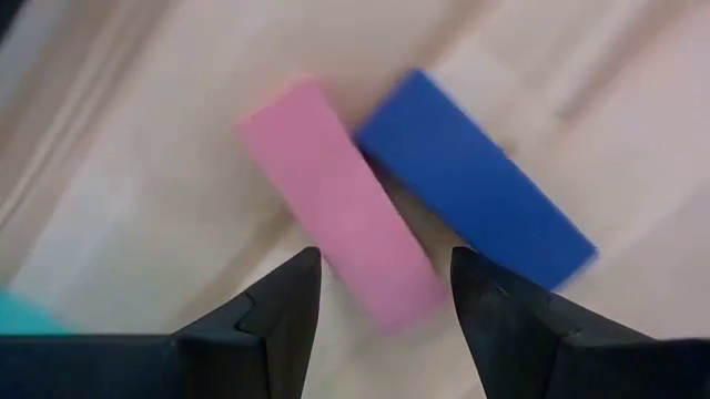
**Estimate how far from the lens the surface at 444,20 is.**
9.5 cm

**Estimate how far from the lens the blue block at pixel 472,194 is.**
9.2 cm

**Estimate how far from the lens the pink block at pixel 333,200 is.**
9.4 cm

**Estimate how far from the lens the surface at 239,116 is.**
9.9 cm

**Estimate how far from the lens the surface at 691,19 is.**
9.6 cm

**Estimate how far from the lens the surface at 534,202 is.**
9.3 cm

